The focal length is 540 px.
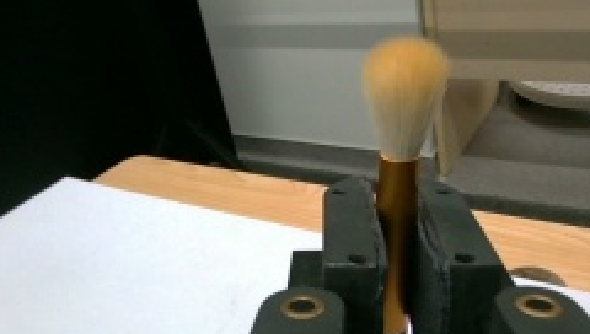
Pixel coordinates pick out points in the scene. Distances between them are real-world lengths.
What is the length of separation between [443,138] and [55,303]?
132.7cm

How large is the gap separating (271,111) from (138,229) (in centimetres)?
135.6

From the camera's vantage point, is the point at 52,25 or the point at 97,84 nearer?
the point at 52,25

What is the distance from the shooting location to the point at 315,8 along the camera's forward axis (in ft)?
5.18

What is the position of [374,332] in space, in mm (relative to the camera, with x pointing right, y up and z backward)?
(12, -25, -78)

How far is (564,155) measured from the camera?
161.6 cm

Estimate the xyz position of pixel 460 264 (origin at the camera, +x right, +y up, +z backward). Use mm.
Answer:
(24, -14, -74)

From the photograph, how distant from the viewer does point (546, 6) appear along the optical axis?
125.3 cm

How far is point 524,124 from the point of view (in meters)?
1.84

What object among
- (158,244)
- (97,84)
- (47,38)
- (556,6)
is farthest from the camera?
(97,84)

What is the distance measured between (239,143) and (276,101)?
0.897 feet

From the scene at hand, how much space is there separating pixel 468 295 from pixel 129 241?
0.48m

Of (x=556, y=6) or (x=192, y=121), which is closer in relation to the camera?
(x=556, y=6)

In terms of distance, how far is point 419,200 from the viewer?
94 mm

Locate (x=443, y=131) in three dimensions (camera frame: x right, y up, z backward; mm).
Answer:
(451, 106, -1586)

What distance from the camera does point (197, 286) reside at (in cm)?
43.7

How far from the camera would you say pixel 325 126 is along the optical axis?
5.830ft

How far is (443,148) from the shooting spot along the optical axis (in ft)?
5.29

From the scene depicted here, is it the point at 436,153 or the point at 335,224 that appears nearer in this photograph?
the point at 335,224

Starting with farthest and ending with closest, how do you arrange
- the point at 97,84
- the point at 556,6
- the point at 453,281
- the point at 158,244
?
1. the point at 97,84
2. the point at 556,6
3. the point at 158,244
4. the point at 453,281

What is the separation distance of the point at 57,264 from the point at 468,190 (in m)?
1.30

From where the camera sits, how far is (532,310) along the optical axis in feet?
0.22

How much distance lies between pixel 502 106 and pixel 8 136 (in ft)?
5.36
